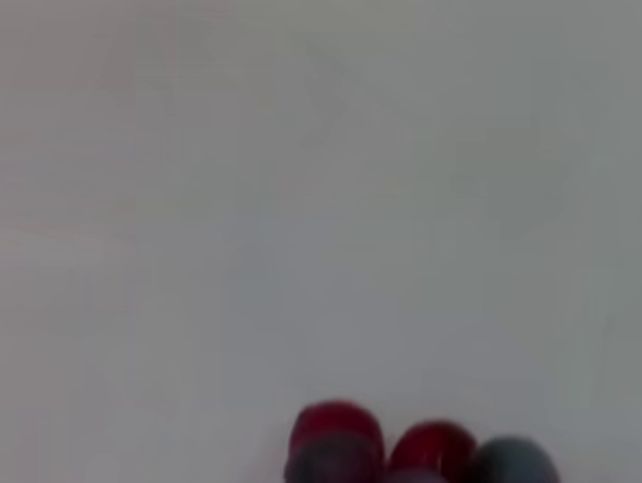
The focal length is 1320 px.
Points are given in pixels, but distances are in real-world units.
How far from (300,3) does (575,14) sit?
0.236ft

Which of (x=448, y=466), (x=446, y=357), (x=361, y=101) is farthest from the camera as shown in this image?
(x=361, y=101)

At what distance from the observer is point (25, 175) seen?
323 millimetres

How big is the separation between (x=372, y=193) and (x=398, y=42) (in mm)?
48

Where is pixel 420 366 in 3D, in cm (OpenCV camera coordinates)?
(2.2, 2.7, 28.7)

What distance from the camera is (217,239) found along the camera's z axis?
30.9 cm

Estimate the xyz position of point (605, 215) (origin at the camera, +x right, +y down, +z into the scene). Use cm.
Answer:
(6.7, -0.6, 30.6)

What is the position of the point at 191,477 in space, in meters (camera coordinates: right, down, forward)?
(-0.027, 0.049, 0.277)

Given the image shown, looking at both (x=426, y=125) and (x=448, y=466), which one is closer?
(x=448, y=466)

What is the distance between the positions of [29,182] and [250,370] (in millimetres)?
75

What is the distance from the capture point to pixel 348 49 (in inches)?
13.31

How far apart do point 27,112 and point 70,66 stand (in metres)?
0.017

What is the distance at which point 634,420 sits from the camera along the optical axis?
27.7 centimetres

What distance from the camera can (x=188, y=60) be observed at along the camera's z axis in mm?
339

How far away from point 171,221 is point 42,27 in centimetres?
7.1

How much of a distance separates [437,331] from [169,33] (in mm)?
111

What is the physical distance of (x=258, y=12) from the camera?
13.65 inches

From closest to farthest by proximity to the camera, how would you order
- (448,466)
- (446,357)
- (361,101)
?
(448,466)
(446,357)
(361,101)

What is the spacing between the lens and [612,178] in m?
0.312

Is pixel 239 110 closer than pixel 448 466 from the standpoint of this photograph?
No

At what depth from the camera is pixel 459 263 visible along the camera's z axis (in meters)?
0.301

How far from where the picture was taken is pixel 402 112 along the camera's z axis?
0.326 m
